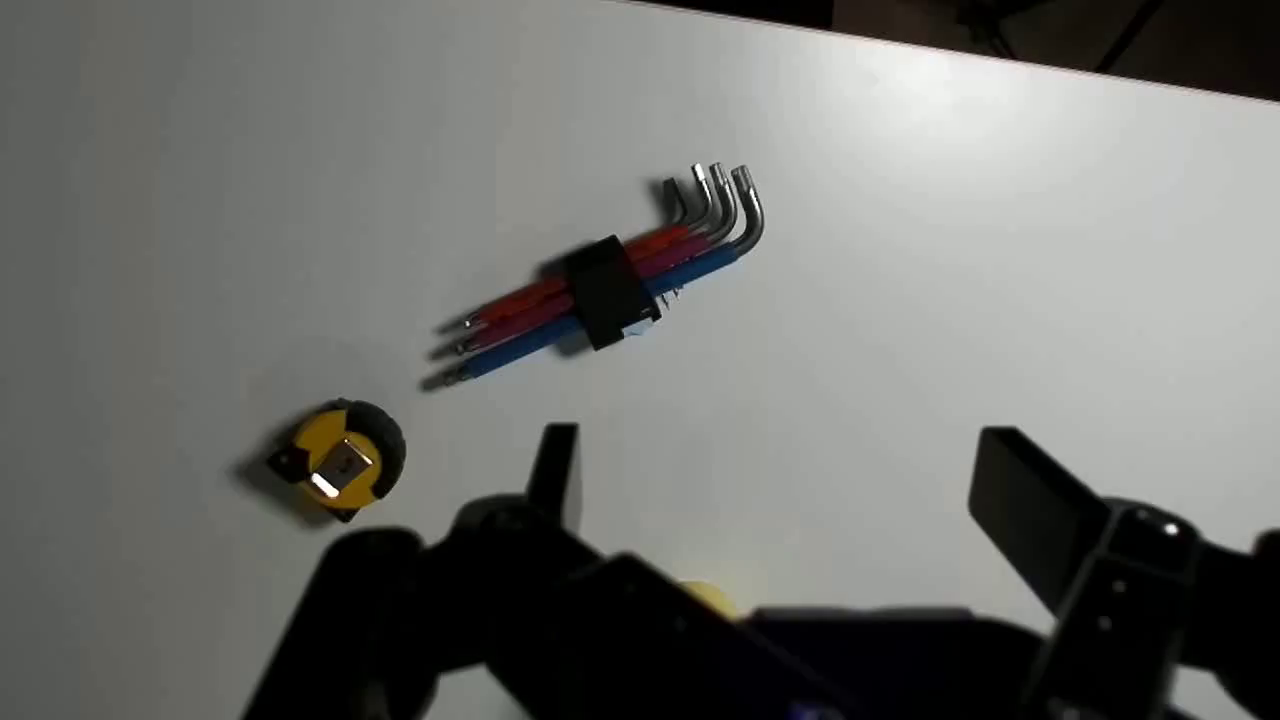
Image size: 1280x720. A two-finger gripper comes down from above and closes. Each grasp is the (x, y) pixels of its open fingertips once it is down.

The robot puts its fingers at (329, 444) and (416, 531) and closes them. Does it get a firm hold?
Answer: No

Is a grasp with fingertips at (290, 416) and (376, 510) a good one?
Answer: Yes

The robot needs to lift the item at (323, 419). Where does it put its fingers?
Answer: [[324, 515], [366, 393]]

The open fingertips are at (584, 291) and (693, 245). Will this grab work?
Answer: No

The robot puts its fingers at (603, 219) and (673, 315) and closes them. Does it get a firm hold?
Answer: Yes

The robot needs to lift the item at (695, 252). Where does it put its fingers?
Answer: [[572, 234], [645, 344]]

